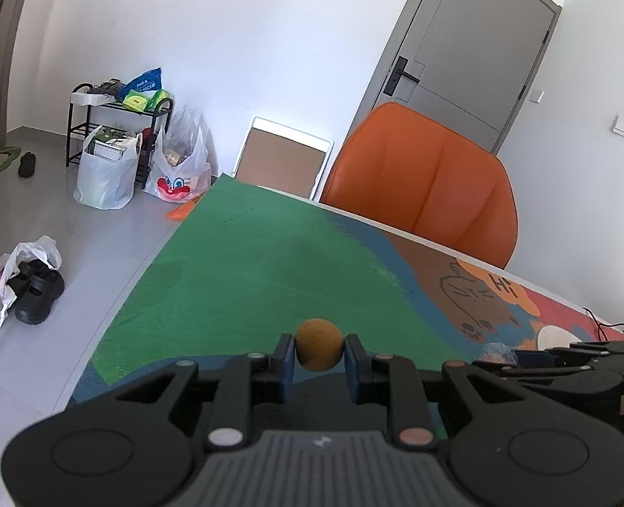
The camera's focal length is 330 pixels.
<question>Who's farther from the camera here, point 157,227 or the small orange fruit at 319,344?</question>
<answer>point 157,227</answer>
<question>What's the distance to point 475,14 from the camera position (mm)? Roughly is fine.</question>
<answer>1259 mm</answer>
<question>Out of point 135,53 and point 176,311, which is closer in?</question>
<answer>point 176,311</answer>
<question>How much further away from here is point 464,14 than point 384,267 (mm)? Roughly is fine.</question>
<answer>926 mm</answer>
<question>Give the depth of point 568,223 relative to the camera. Answer in mm. Roughly is fine.</question>
<answer>1047 mm</answer>
<question>How far is the small orange fruit at 319,344 away from point 475,14 (mm)? Roughly is fine.</question>
<answer>1984 mm</answer>
<question>how far is it point 568,223 to point 464,14
Answer in mm. Roughly is fine.</question>
<answer>1229 mm</answer>
